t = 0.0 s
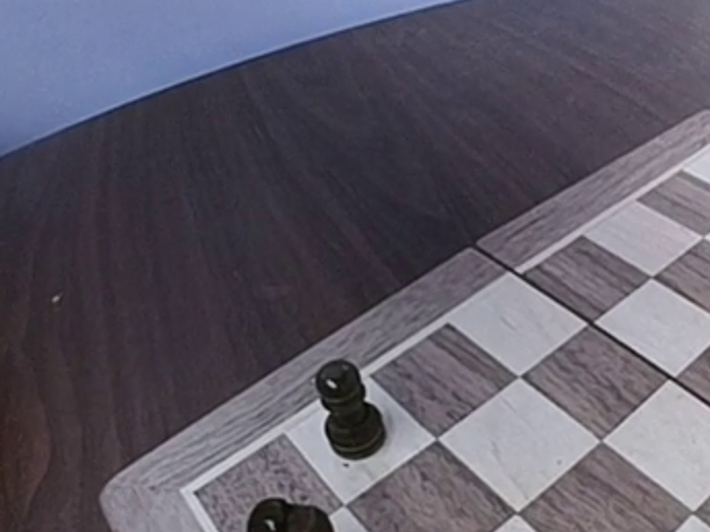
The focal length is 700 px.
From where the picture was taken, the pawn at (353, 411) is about 0.170 m away.
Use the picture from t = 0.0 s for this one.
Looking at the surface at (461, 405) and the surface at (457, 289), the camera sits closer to the surface at (461, 405).
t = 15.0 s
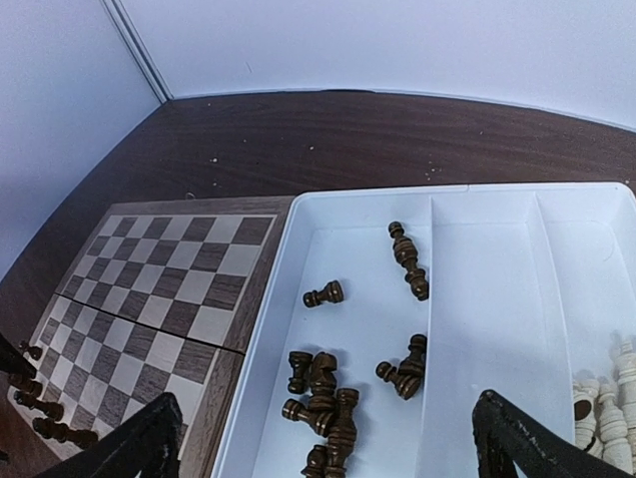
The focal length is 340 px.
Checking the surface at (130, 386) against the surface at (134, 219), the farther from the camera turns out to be the surface at (134, 219).
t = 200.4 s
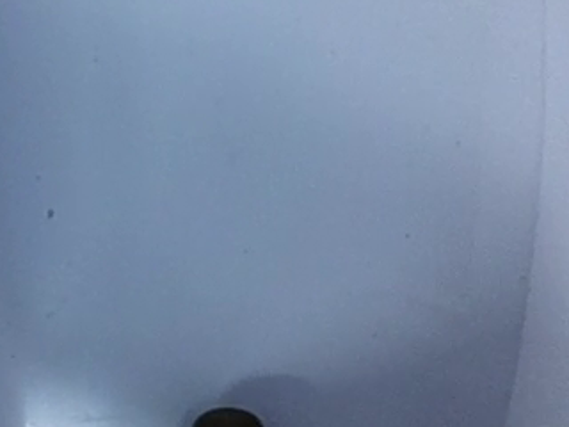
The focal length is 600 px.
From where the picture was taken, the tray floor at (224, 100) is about 0.092 m away.
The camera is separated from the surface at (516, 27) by 0.092 m.
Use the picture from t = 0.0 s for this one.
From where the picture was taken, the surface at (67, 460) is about 0.228 m away.
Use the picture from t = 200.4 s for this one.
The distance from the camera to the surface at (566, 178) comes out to 0.087 m.
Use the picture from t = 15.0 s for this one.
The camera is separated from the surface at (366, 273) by 0.249 m.
